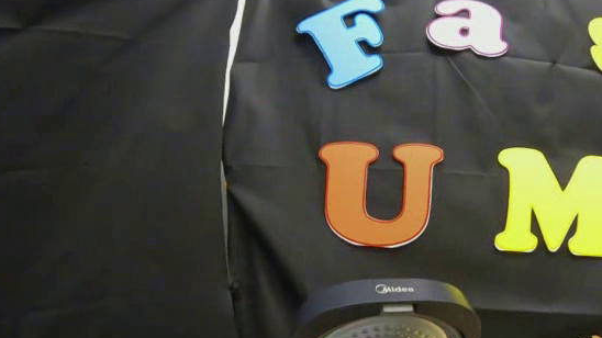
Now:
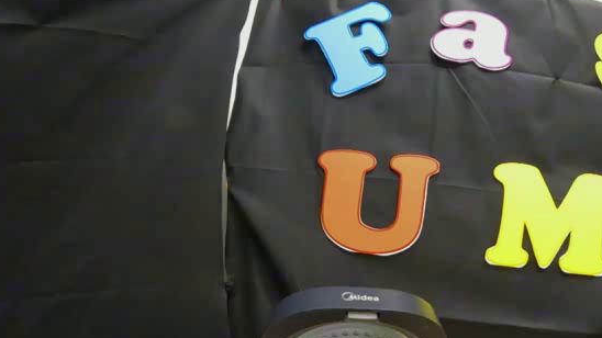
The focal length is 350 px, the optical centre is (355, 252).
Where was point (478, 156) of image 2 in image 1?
[481, 142]
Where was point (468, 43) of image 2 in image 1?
[464, 31]
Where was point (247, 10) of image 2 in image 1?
[236, 6]
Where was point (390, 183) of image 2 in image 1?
[394, 174]
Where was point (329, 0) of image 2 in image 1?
out of view
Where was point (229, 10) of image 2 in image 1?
[218, 6]
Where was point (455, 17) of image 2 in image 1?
[449, 5]
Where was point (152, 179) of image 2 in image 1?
[149, 181]
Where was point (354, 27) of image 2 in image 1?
[347, 19]
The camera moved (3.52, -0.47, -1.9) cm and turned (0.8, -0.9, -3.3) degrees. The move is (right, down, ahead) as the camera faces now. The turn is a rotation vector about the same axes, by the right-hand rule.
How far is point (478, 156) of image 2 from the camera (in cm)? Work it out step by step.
In image 1: (481, 142)
Lens distortion: too large to triangulate
Depth ≈ 83.4 cm
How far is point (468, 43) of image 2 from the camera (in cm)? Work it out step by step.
In image 1: (464, 31)
Lens distortion: too large to triangulate
Depth ≈ 79.6 cm
